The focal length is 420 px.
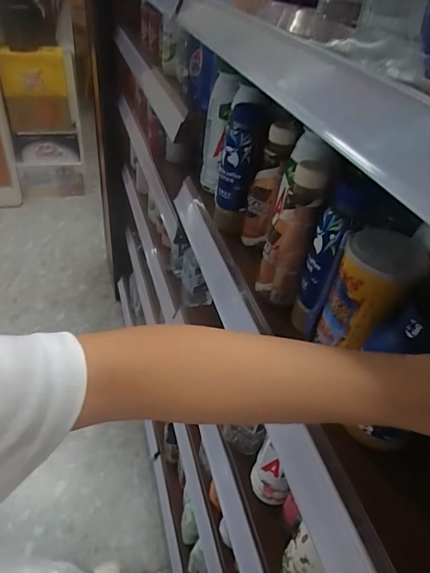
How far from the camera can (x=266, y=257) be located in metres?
0.453

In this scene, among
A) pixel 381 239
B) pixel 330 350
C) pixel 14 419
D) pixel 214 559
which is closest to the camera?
pixel 14 419

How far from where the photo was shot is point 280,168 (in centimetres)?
48.8

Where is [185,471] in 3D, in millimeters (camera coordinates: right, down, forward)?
(-77, 481, 1082)

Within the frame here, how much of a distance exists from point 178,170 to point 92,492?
105.4 cm

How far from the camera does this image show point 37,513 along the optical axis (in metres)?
1.262

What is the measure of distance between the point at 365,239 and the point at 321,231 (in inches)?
1.80

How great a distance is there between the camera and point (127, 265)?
1.902m

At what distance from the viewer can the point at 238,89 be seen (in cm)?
54.9

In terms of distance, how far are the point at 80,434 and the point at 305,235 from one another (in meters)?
1.300

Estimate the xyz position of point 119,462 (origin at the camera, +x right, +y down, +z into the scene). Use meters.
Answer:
(-0.337, 0.621, 1.466)

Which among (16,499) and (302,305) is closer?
(302,305)

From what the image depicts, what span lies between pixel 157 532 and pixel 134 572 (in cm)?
12.0

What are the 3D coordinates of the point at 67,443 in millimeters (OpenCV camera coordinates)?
(-504, 537, 1418)

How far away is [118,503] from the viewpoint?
1.357m

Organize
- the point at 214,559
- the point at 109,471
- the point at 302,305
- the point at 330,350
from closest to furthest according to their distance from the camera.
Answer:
the point at 330,350
the point at 302,305
the point at 214,559
the point at 109,471

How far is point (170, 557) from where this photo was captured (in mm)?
1218

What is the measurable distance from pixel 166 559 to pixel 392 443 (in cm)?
117.6

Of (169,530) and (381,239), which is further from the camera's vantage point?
(169,530)

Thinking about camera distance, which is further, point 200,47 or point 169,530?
point 169,530

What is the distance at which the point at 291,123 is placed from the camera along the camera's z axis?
1.624 ft

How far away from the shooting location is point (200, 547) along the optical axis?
0.982 meters

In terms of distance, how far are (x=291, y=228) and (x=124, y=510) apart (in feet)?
4.165
